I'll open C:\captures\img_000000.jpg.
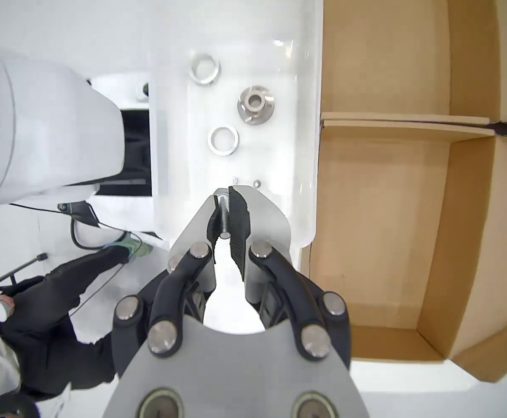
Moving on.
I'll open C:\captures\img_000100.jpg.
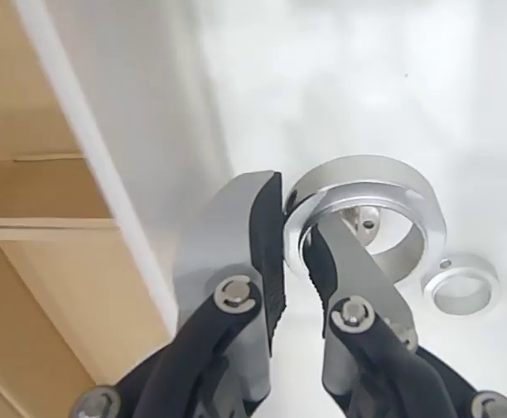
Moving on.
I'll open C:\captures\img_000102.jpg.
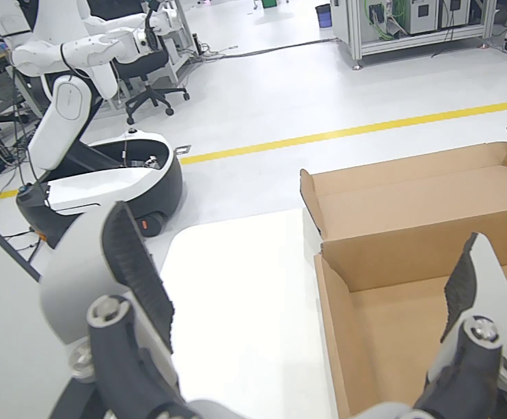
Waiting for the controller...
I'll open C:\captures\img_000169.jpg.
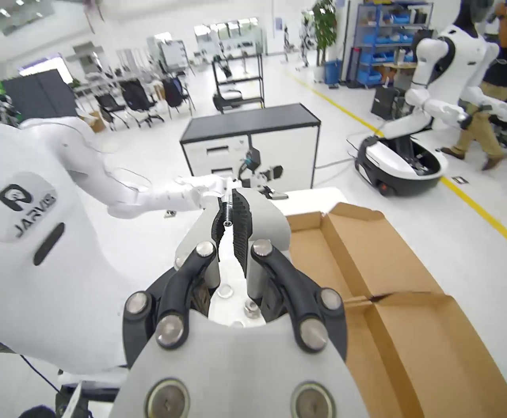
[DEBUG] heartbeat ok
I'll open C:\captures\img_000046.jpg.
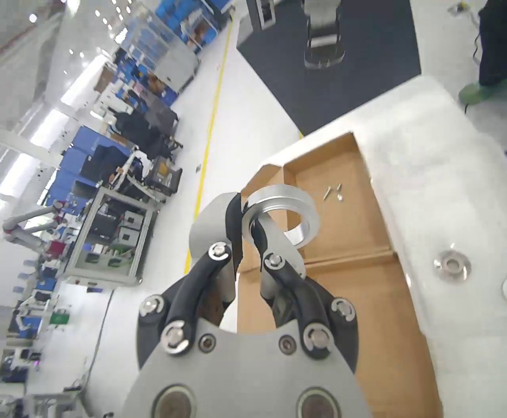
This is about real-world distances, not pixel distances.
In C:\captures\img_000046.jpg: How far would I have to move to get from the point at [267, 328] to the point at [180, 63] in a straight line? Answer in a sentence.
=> The real-world distance between the point at [267, 328] and the point at [180, 63] is approximately 639.6 cm.
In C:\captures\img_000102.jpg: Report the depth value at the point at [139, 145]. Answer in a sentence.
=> The point at [139, 145] has a depth from the camera of 175.5 cm.
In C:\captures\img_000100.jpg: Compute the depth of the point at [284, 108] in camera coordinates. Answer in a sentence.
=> Measured from the camera, the point at [284, 108] is 22.0 cm away.
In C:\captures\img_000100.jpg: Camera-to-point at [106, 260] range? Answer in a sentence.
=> Along the camera's viewing axis, the point at [106, 260] is 32.7 cm out.
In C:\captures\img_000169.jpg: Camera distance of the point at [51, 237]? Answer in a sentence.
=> Looking through the camera, the point at [51, 237] is about 27.7 cm away.
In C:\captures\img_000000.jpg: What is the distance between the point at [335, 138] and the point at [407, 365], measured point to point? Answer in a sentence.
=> distance from the point at [335, 138] to the point at [407, 365] is roughly 41.4 cm
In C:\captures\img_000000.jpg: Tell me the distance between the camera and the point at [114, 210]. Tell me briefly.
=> The depth at the point at [114, 210] is 72.4 cm.
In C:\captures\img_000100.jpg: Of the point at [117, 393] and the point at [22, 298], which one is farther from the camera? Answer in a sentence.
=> Of the point at [22, 298] and the point at [117, 393], the more distant from the viewpoint is the point at [22, 298].
